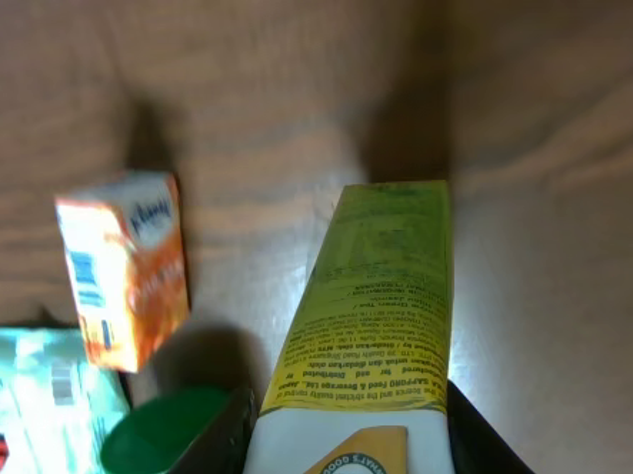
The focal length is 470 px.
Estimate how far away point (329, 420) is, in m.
0.077
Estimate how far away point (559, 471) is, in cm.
23.8
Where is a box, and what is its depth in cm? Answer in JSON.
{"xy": [119, 219], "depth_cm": 17.2}
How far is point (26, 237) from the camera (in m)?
0.240
